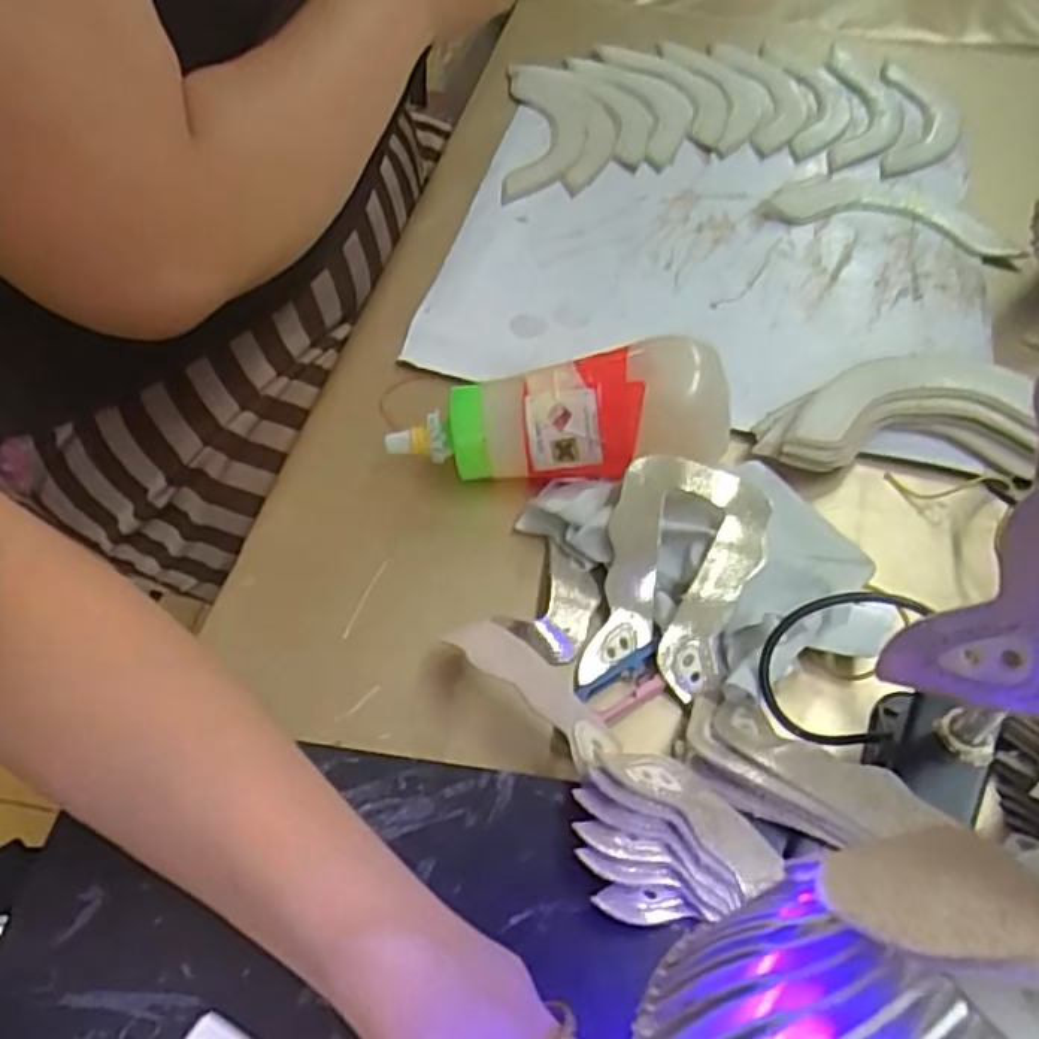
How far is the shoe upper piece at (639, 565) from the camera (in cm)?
36.6
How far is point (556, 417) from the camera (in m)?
0.372
